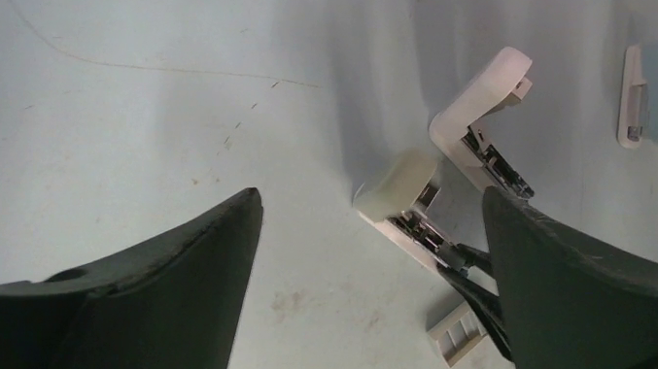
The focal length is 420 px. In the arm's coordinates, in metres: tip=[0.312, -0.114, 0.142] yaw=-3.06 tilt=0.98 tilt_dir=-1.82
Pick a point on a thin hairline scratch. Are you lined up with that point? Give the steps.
Thin hairline scratch: pixel (158, 71)
Where the gripper would land if it went straight down: (281, 176)
Error right in the image ≈ -0.071 m
Error up in the image ≈ 0.062 m
Image right, in the arm's axes = (cos(yaw), sin(yaw)) = (cos(-3.06), sin(-3.06)) = (-0.997, -0.082)
Image up, in the arm's axes = (-sin(yaw), cos(yaw)) = (0.082, -0.997)
Move = error right × image right + error up × image up = -0.071 × (-0.997, -0.082) + 0.062 × (0.082, -0.997) = (0.076, -0.056) m
New position = tip + move = (0.312, -0.114) + (0.076, -0.056) = (0.388, -0.170) m
Length of the move = √(0.076² + (-0.056)²) = 0.094 m
Lined up (within 0.02 m)? 0.094 ≥ 0.02, so no
